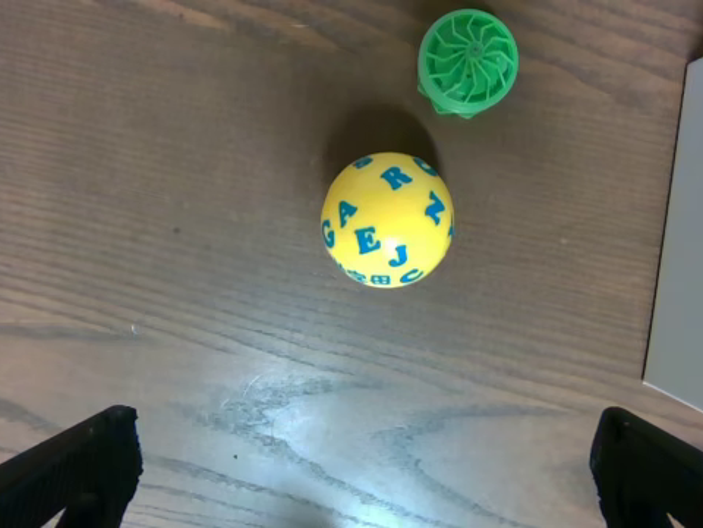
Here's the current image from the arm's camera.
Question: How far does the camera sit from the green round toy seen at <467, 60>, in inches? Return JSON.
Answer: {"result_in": 9.5}

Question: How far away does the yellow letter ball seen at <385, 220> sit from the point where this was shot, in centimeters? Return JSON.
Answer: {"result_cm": 20.8}

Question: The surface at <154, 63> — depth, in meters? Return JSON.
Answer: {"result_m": 0.267}

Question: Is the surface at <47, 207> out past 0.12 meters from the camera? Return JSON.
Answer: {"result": true}

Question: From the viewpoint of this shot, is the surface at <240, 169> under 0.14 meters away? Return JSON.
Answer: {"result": false}

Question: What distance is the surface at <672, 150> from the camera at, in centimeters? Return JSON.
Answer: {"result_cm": 26.9}

